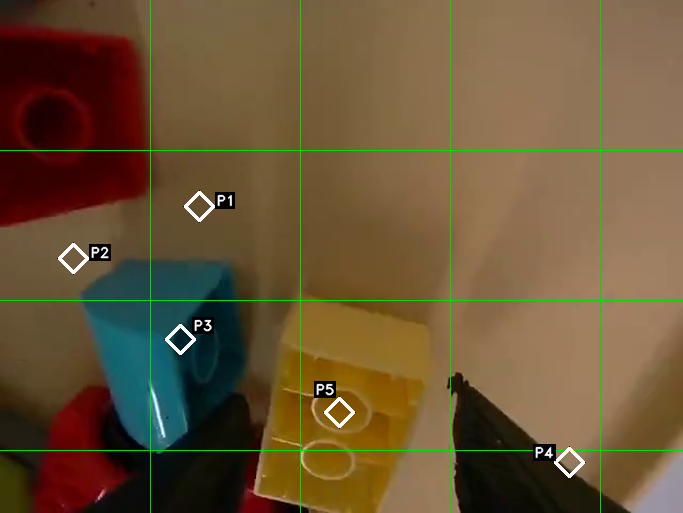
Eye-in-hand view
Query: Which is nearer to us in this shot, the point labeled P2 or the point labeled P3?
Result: The point labeled P3, I think.
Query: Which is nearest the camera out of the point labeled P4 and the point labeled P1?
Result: That would be the point labeled P1.
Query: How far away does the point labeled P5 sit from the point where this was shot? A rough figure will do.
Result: Maybe 0.09m.
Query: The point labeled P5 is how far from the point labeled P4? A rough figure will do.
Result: The distance is about 0.08m.
